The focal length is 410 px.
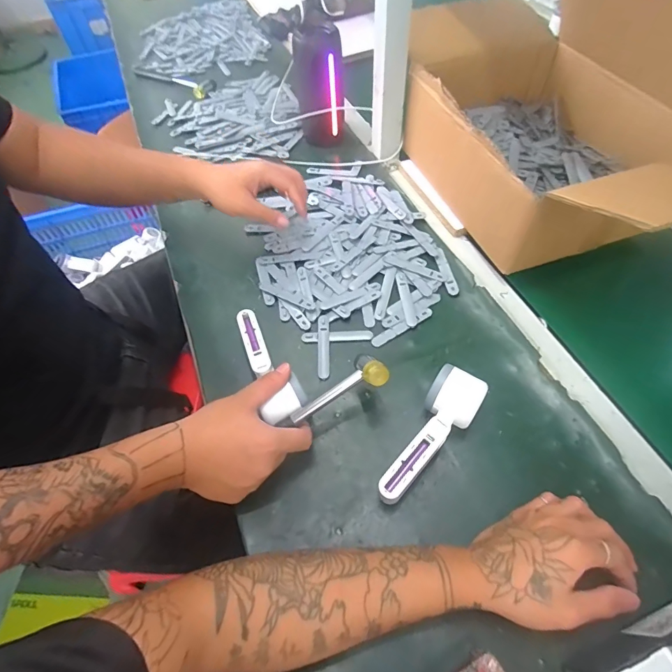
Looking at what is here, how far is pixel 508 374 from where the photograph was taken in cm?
50.6

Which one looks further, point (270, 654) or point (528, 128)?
point (528, 128)

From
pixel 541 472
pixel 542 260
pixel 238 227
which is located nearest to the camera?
pixel 541 472

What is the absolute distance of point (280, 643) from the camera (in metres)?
0.326

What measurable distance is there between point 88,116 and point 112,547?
1.911 meters

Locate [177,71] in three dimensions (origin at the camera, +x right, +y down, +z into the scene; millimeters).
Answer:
(-396, -662, 1033)

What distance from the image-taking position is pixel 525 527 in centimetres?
37.4

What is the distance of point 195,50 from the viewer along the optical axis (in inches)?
42.76

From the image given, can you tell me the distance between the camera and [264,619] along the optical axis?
32.6cm

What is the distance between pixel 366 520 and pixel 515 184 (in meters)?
0.430

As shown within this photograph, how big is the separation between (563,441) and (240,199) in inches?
19.64

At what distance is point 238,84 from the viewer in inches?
37.77

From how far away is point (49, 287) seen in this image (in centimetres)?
49.0

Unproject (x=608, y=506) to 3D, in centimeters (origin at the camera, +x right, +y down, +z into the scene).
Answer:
(28.0, 17.4, 42.0)

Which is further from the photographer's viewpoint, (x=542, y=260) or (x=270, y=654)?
(x=542, y=260)

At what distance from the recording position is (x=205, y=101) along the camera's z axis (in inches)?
35.94

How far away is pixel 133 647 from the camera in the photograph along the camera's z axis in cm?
27.0

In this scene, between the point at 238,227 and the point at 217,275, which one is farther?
the point at 238,227

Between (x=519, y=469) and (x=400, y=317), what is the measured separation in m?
0.236

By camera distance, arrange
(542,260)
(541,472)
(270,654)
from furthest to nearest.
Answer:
(542,260) > (541,472) > (270,654)

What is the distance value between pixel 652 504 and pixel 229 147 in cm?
85.4

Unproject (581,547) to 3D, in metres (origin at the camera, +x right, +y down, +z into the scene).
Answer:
(0.207, 0.178, 0.346)

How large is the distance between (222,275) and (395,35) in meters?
0.437
